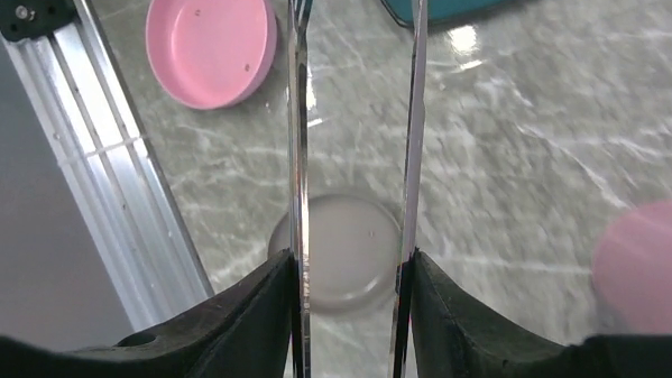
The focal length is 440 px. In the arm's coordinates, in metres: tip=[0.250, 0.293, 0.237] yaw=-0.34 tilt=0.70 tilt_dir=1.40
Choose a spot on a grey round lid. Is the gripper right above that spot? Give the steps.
Grey round lid: pixel (352, 229)
Going straight down, the gripper lands at: (400, 176)
Error right in the picture: about -0.040 m
Error up in the picture: about -0.046 m
Picture right, in the arm's axes = (cos(yaw), sin(yaw)) = (cos(-0.34), sin(-0.34)) = (0.943, -0.333)
Picture up, in the arm's axes = (-sin(yaw), cos(yaw)) = (0.333, 0.943)
Move = error right * picture right + error up * picture up = -0.040 * (0.943, -0.333) + (-0.046) * (0.333, 0.943) = (-0.053, -0.030) m
Target = tip + move = (0.250, 0.293) + (-0.053, -0.030) = (0.197, 0.263) m
Length of the move = sqrt((-0.053)^2 + (-0.030)^2) = 0.061 m
Lined up (within 0.02 m)? 0.061 >= 0.02, so no
